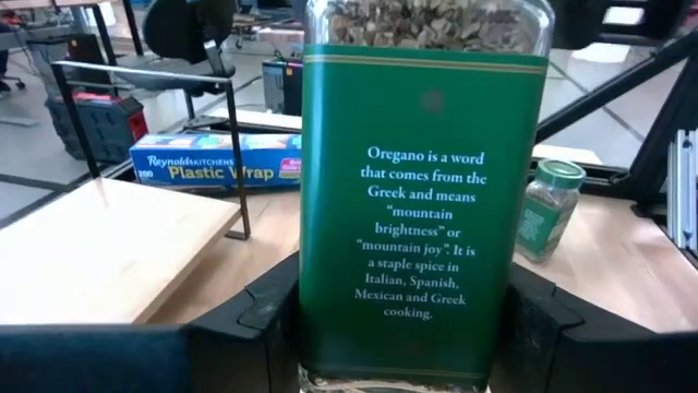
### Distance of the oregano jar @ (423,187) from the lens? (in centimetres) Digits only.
6.6

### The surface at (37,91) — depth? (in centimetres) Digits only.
330.3

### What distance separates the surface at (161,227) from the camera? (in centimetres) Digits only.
34.9

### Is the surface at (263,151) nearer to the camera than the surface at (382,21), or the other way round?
surface at (382,21)

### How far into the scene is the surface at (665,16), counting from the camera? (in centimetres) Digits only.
13.3

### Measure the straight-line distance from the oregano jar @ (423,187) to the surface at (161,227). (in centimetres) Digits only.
34.9

